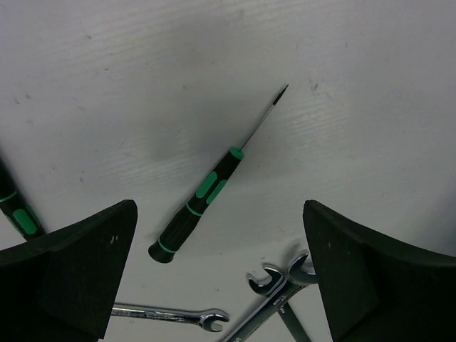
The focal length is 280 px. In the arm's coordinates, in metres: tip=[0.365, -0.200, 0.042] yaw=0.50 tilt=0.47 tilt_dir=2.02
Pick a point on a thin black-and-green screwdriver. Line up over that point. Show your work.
Thin black-and-green screwdriver: at (186, 220)
Where the gripper would land: (219, 182)
Offset right in the image ~ -0.023 m
Offset up in the image ~ -0.028 m
Image right, in the arm's axes = (cos(yaw), sin(yaw)) = (cos(0.50), sin(0.50)) = (0.878, 0.479)
Image up, in the arm's axes = (-sin(yaw), cos(yaw)) = (-0.479, 0.878)
Move = offset right * image right + offset up * image up = -0.023 * (0.878, 0.479) + (-0.028) * (-0.479, 0.878) = (-0.007, -0.036) m
Goal = tip + move = (0.365, -0.200) + (-0.007, -0.036) = (0.358, -0.236) m
Length of the move = sqrt((-0.007)**2 + (-0.036)**2) = 0.037 m
Lined up before the move (within 0.02 m)? 0.037 >= 0.02, so no
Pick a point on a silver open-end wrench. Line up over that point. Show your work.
Silver open-end wrench: at (204, 318)
Where the gripper would land: (219, 182)
Offset right in the image ~ -0.016 m
Offset up in the image ~ -0.138 m
Image right, in the arm's axes = (cos(yaw), sin(yaw)) = (cos(0.50), sin(0.50)) = (0.878, 0.479)
Image up, in the arm's axes = (-sin(yaw), cos(yaw)) = (-0.479, 0.878)
Move = offset right * image right + offset up * image up = -0.016 * (0.878, 0.479) + (-0.138) * (-0.479, 0.878) = (0.052, -0.129) m
Goal = tip + move = (0.365, -0.200) + (0.052, -0.129) = (0.417, -0.329) m
Length of the move = sqrt(0.052**2 + (-0.129)**2) = 0.139 m
Lined up before the move (within 0.02 m)? 0.139 >= 0.02, so no
